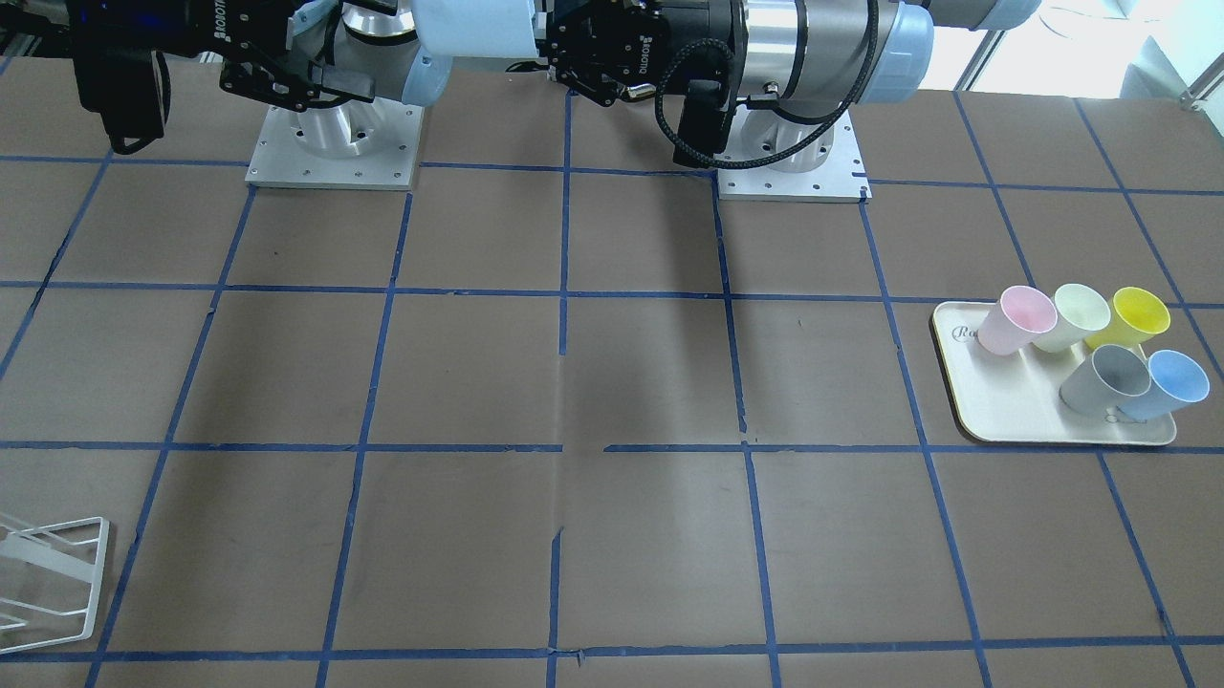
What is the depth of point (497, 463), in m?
0.84
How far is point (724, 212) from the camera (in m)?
1.06
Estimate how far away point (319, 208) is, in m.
1.03
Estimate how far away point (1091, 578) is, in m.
0.80
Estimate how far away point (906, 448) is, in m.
0.87
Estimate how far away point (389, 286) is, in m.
0.96
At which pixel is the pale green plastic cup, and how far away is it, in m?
(1081, 309), 0.931 m
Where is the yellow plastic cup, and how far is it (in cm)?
(1134, 315), 93.0 cm
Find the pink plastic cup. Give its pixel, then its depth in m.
(1020, 312), 0.936 m
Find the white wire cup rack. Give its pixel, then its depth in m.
(49, 577), 0.733 m
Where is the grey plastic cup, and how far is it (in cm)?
(1112, 376), 88.7 cm
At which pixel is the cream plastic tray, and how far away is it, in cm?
(1017, 397), 91.4 cm
